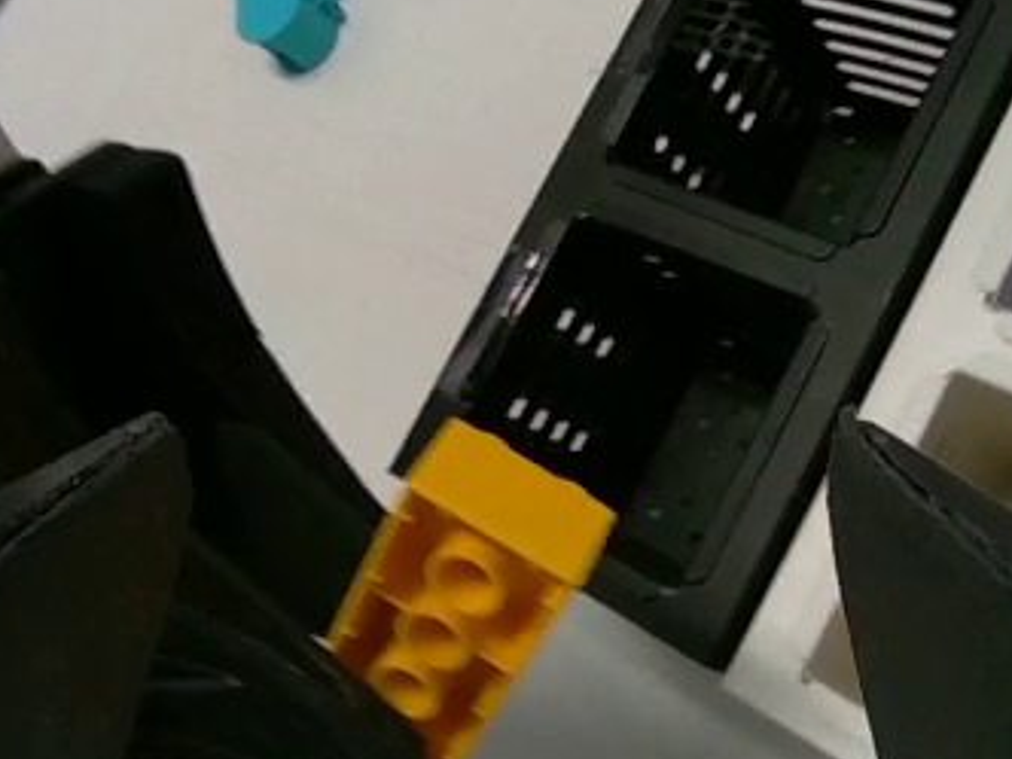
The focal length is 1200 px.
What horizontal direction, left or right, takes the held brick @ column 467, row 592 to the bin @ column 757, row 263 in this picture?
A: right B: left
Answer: A: right
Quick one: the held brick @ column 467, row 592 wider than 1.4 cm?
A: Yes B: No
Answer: A: Yes
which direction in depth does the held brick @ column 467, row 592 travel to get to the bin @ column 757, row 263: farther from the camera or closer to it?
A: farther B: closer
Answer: A: farther
